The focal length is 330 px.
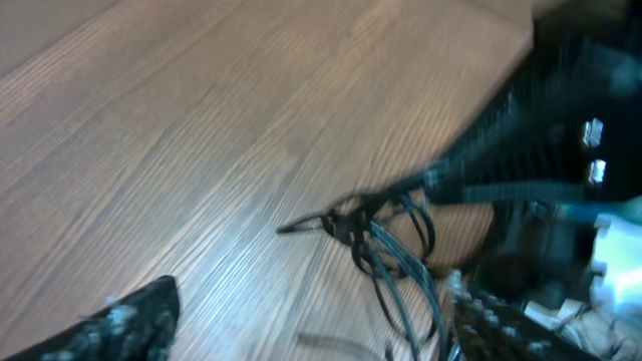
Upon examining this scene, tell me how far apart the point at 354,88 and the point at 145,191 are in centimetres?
36.6

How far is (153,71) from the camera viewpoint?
0.530 m

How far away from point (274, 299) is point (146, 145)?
0.286 metres

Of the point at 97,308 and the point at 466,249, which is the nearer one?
the point at 97,308

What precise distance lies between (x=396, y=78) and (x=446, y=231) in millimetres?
287

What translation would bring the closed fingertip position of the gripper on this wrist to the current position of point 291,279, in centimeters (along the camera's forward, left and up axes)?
(32.3, 3.8, -9.3)

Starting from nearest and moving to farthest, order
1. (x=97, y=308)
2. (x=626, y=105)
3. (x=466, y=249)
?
(x=626, y=105) → (x=97, y=308) → (x=466, y=249)

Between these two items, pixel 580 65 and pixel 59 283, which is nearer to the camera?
pixel 580 65

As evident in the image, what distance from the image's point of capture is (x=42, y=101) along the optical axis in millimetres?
481

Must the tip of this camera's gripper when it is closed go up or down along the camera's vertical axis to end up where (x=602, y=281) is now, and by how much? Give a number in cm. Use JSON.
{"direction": "down", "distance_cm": 5.1}

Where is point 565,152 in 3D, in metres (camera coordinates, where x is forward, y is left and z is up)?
(0.122, -0.092, 0.011)

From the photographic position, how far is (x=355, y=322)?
1.332ft

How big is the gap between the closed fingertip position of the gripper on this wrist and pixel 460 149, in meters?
0.091

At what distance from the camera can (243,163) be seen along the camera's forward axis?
0.479 meters

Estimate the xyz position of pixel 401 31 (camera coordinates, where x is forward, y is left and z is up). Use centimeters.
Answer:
(64.6, -15.8, 29.7)

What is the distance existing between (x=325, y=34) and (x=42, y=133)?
48.2 cm

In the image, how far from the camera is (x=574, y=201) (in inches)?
5.28

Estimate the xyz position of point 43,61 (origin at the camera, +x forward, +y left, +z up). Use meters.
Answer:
(0.511, 0.441, 0.189)

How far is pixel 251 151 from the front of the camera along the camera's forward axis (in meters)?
0.489

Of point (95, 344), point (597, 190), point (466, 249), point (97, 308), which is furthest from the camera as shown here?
point (466, 249)

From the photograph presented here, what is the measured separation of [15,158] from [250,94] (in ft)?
1.094

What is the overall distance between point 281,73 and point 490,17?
487mm

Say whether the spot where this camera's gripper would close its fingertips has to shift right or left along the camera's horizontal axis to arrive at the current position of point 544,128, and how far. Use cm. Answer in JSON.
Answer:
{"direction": "right", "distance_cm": 8.0}

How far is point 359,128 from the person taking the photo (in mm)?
532

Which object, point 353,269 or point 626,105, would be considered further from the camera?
point 353,269

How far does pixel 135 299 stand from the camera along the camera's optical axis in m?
0.074

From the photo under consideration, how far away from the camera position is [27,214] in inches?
16.19
